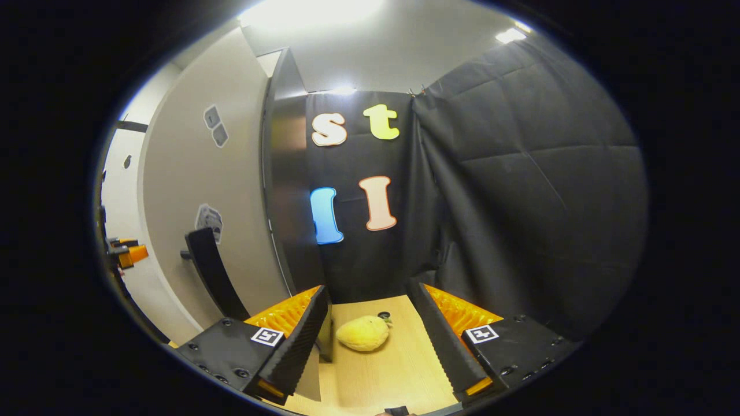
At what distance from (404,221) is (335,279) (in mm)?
502

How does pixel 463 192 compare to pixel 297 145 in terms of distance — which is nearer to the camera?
pixel 297 145

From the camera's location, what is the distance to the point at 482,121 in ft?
1.649

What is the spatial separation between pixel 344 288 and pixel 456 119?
107.1 centimetres

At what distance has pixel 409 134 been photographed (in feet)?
3.039

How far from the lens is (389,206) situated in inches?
36.81

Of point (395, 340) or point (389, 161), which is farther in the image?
point (389, 161)

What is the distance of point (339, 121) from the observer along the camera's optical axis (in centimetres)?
84.8

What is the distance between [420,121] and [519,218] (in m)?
0.778

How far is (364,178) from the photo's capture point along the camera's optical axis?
895mm

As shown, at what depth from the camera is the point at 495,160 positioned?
0.496 meters

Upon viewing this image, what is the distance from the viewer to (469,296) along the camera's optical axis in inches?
26.78

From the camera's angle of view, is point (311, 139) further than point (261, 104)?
Yes

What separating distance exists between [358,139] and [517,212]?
80.0 centimetres

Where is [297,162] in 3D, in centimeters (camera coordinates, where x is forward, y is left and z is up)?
(45.6, 19.9, 15.5)

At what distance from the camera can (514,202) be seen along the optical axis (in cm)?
45.1

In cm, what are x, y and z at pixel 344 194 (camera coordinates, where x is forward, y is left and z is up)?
(87.8, 12.5, 9.8)
